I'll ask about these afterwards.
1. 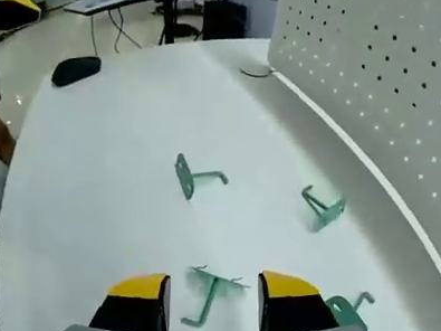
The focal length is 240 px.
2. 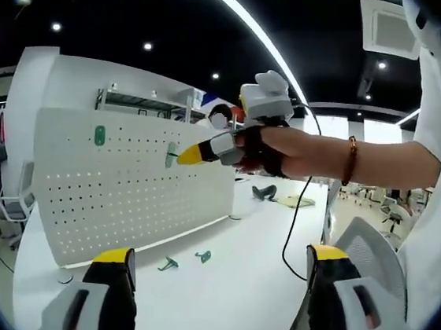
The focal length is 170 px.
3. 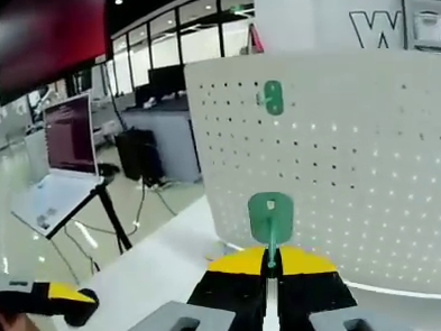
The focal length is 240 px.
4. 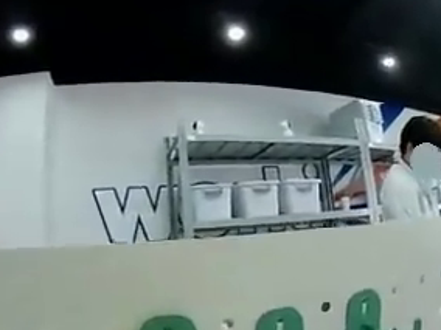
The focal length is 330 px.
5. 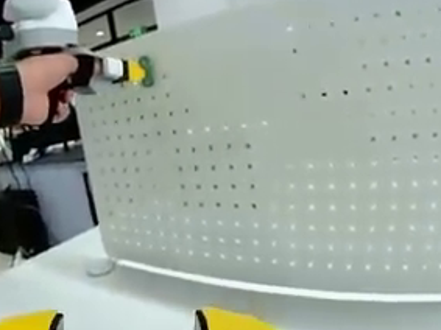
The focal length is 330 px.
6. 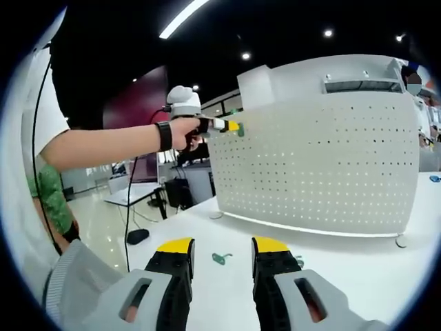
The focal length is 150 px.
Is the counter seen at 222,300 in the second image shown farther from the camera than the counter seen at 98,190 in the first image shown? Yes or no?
yes

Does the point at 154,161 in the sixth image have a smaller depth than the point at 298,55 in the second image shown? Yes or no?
yes

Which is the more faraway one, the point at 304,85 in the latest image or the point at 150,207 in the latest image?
the point at 150,207 in the latest image

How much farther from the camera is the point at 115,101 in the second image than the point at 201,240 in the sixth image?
168.2 centimeters

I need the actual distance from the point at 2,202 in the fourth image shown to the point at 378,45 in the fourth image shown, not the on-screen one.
375.0 centimeters

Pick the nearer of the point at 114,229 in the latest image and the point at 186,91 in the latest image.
the point at 186,91 in the latest image

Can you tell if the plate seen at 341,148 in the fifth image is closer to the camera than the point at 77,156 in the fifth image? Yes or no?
yes

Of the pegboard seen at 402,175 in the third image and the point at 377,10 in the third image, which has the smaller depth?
the pegboard seen at 402,175 in the third image

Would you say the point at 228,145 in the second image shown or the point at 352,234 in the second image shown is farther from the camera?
the point at 352,234 in the second image shown

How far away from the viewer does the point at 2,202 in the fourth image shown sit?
194.9 centimeters

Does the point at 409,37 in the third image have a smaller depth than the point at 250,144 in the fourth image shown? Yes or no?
yes

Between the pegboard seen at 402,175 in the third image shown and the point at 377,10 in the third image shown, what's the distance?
254.0 centimeters

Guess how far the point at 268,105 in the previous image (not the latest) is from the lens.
38.5 centimeters

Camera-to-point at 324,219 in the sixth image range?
31.4 centimeters

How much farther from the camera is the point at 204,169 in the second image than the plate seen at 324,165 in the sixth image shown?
28.5 centimeters

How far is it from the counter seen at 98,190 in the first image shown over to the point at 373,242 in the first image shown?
27.0 centimeters

